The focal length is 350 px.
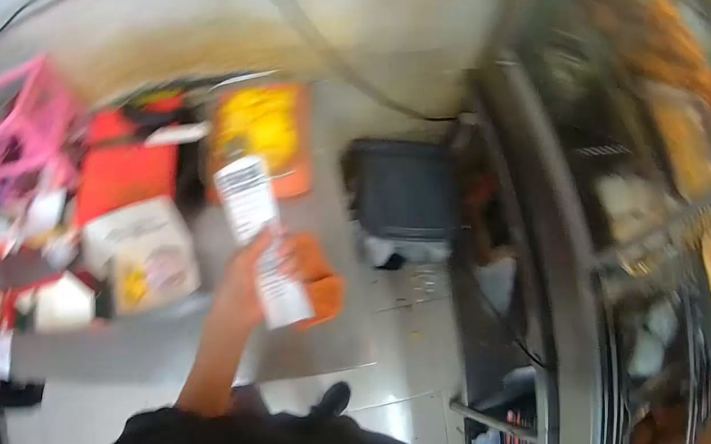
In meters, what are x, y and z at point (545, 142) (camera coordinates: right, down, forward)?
(0.399, -0.154, 0.635)

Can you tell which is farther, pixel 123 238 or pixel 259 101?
pixel 259 101

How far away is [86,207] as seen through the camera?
0.596 meters

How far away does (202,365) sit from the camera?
33.5cm

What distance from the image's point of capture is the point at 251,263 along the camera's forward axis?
0.359 meters

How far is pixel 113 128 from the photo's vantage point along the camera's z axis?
64.3cm

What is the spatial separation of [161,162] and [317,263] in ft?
1.262

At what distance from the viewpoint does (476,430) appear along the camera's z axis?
108.4 cm

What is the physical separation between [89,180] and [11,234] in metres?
0.298

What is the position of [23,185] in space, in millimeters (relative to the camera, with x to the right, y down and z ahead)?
(-820, -76, 578)

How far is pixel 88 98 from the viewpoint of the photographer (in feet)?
2.036

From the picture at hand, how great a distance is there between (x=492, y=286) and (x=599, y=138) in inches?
30.93

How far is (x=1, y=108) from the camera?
42.6 centimetres

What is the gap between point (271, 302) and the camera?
36.1 centimetres

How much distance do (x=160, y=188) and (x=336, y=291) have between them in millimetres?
411

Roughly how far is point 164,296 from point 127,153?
323mm

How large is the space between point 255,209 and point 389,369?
1.230 metres

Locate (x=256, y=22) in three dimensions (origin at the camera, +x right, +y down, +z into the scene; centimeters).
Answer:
(-20.5, -43.9, 65.8)

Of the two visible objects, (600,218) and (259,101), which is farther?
(259,101)

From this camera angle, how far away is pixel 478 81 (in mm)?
810
